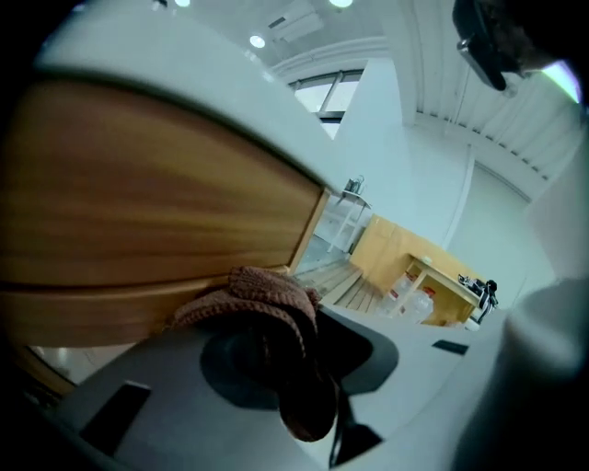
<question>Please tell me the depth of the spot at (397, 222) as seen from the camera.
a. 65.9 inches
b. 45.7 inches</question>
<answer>a</answer>
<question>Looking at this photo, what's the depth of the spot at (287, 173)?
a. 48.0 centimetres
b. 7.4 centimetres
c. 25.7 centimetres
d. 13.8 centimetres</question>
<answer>b</answer>
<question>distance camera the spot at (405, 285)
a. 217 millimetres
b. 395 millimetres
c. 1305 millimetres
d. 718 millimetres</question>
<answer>c</answer>
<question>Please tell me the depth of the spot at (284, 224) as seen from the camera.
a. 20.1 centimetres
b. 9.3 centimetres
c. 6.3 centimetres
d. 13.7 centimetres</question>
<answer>b</answer>
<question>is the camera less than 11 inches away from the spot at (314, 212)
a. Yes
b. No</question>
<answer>a</answer>
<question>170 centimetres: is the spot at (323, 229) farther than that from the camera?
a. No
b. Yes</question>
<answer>b</answer>
